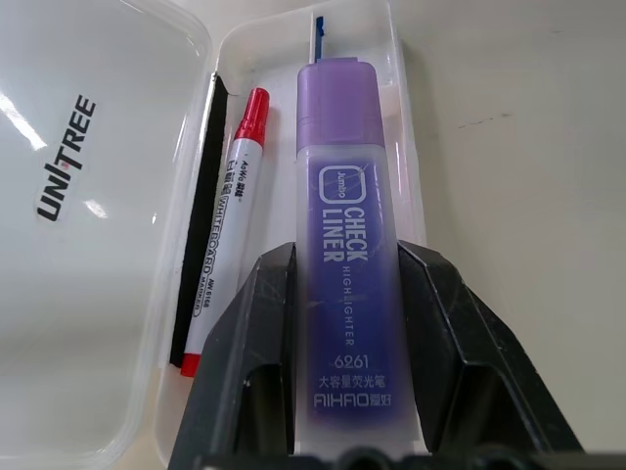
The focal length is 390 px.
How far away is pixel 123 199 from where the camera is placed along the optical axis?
0.15 m

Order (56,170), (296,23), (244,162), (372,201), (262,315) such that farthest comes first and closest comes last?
(296,23) → (244,162) → (56,170) → (372,201) → (262,315)

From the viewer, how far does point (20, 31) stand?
14.3 centimetres

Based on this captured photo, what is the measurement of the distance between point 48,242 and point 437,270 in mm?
122

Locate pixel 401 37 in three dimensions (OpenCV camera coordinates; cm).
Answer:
(4.3, -9.5, 18.3)

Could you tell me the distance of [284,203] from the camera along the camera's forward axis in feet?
0.52

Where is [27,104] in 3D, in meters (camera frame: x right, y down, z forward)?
(-0.101, -0.047, 0.136)

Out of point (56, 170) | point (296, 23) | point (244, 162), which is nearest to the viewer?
point (56, 170)

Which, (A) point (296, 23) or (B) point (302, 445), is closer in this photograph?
(B) point (302, 445)

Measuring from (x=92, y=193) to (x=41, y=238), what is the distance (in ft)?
0.08

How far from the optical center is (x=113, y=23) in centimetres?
16.9

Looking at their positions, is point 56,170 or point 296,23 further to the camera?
point 296,23

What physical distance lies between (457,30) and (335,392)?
172 mm

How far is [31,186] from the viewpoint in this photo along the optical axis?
128 mm

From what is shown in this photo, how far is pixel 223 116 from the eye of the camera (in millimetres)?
182

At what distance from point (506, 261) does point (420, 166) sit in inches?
1.90

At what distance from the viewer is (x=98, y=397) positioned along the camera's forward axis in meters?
0.12

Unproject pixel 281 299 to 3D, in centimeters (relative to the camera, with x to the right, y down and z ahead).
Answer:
(-0.6, 1.2, 7.4)

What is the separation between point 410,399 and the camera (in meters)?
0.08

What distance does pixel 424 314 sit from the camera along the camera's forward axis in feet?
0.24

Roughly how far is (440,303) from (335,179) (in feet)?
0.12

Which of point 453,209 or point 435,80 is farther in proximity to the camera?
point 435,80

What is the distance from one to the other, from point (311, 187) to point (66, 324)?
9.2 centimetres
